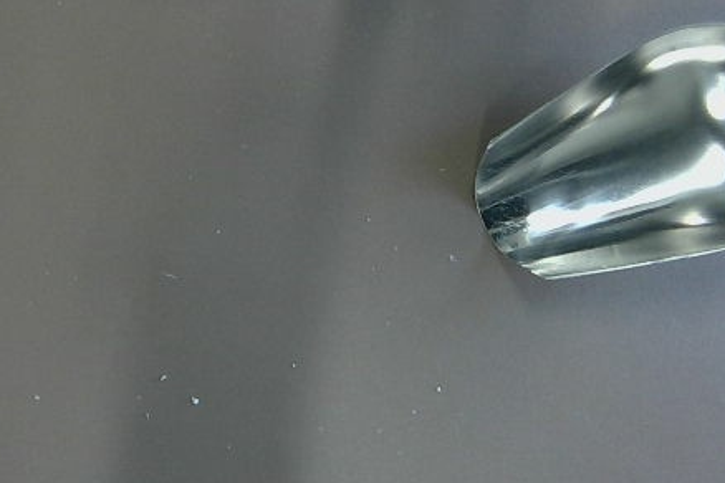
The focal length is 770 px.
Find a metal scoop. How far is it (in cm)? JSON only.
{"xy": [679, 153], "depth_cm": 33.4}
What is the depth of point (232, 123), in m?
0.383
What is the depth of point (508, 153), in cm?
35.4
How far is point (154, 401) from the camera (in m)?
0.376
